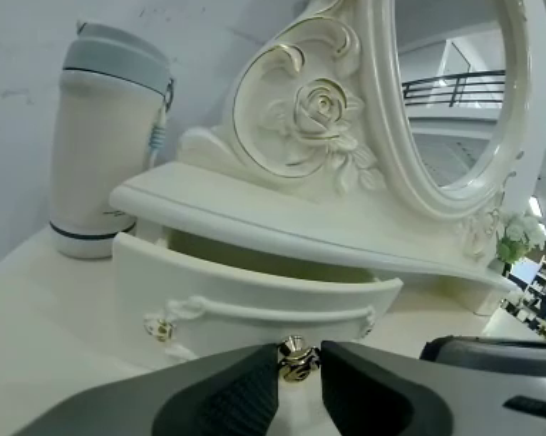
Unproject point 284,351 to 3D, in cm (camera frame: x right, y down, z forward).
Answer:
(0.4, 6.8, 9.8)

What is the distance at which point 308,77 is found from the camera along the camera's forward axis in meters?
0.202

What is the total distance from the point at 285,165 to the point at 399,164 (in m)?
0.155

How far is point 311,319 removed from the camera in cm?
10.8

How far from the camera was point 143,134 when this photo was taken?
6.52 inches

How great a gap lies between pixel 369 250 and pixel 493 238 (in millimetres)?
610

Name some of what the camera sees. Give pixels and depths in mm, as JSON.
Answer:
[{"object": "cream painted drawer", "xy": [261, 297], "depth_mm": 100}]

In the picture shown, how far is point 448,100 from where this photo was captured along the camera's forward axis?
3243 mm

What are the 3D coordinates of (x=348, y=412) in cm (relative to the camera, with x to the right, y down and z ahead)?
(2.9, 8.1, 6.5)

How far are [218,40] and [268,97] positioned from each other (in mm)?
108

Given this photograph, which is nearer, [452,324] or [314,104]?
[314,104]

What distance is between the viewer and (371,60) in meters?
0.197

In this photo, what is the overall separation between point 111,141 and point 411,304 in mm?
405

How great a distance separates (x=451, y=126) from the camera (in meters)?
2.897

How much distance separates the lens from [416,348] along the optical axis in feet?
0.594

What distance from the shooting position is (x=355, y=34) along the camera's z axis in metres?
0.187

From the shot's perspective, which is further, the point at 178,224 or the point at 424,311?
the point at 424,311

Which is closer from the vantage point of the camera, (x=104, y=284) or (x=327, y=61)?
(x=104, y=284)
